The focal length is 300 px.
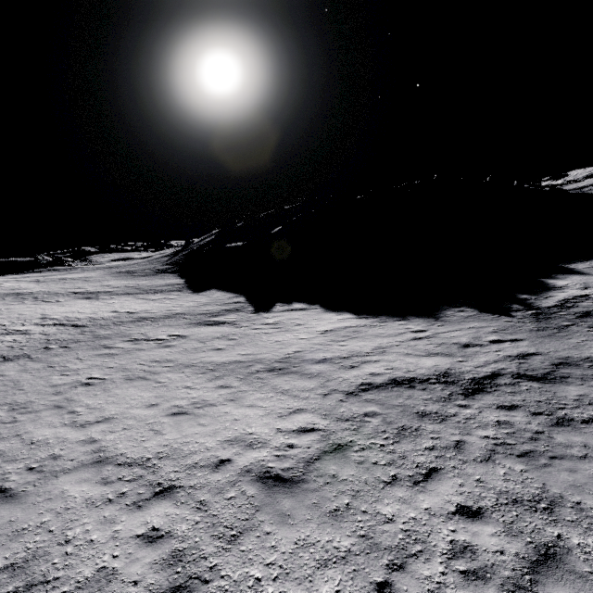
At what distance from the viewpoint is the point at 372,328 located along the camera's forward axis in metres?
16.5

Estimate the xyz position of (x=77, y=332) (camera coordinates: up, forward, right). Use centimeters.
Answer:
(-228, 1898, -1403)

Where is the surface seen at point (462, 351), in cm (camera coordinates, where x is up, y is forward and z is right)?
(-231, 1241, 696)

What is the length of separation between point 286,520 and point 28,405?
392 inches

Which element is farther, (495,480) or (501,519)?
(495,480)

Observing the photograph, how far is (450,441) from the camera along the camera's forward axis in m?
7.50

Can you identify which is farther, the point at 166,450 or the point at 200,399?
the point at 200,399

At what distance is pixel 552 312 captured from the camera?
15031 millimetres

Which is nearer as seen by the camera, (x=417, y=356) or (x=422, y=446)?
(x=422, y=446)

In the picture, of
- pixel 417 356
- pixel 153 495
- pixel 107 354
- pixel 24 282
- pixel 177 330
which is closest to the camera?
pixel 153 495

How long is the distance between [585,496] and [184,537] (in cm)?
761

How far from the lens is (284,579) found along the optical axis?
464cm

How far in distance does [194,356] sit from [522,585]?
1313cm

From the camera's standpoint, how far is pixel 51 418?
9.24m

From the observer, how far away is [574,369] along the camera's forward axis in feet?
33.0

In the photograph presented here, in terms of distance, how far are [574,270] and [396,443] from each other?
23.9 meters

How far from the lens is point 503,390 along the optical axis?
9391mm

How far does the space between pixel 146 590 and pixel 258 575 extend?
1.68m

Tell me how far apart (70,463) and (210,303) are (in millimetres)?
20656

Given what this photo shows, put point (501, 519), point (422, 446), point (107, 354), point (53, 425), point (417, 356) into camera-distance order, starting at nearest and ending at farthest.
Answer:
point (501, 519)
point (422, 446)
point (53, 425)
point (417, 356)
point (107, 354)

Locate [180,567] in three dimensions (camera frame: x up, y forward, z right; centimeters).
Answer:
(-442, 484, -190)

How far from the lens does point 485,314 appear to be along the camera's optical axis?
635 inches

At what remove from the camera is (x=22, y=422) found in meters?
9.00
